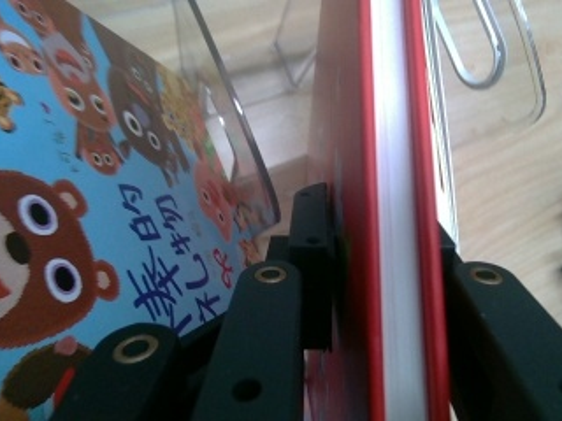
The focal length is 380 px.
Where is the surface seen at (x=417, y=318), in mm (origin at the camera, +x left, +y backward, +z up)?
(-23, -64, -19)

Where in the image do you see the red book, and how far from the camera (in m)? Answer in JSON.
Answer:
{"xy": [387, 218], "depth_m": 0.068}

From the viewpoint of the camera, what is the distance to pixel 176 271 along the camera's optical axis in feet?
0.534

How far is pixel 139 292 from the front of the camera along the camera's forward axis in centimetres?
13.3

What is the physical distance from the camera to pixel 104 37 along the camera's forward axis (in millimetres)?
187

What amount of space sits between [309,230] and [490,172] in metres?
0.331

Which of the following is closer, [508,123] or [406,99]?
[406,99]

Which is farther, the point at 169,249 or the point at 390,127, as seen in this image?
the point at 169,249

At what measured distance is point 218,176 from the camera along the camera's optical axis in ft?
0.898

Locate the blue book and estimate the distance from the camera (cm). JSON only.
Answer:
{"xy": [48, 218], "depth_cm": 10.8}

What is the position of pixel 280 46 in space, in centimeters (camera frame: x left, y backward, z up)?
(0.0, -32.5, 14.0)

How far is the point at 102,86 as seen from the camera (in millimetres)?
166

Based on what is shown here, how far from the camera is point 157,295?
0.142 m

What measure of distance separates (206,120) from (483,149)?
26.0cm

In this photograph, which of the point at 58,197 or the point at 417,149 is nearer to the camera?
the point at 417,149

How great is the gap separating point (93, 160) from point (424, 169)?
11.4 centimetres

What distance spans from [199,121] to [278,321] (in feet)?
0.787

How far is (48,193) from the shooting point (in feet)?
0.365

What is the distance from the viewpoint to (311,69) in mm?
329
